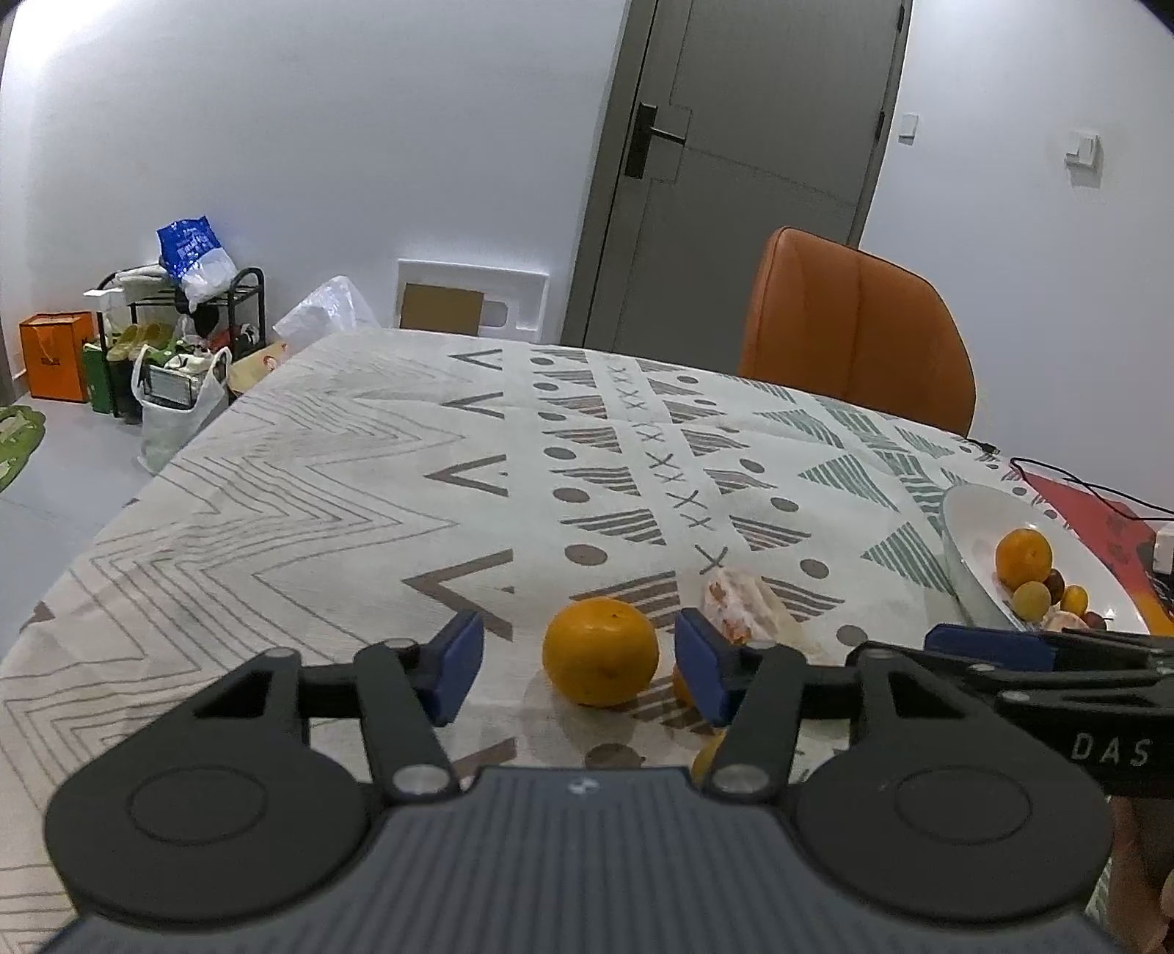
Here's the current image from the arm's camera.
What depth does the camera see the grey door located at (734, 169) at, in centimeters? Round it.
140 centimeters
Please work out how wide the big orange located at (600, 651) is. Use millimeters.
40 millimeters
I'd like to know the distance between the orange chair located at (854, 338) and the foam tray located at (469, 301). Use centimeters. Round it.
115 centimeters
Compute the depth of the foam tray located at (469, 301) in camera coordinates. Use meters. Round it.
1.55 meters
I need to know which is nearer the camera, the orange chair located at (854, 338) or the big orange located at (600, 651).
The big orange
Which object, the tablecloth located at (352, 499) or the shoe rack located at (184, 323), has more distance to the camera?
The shoe rack
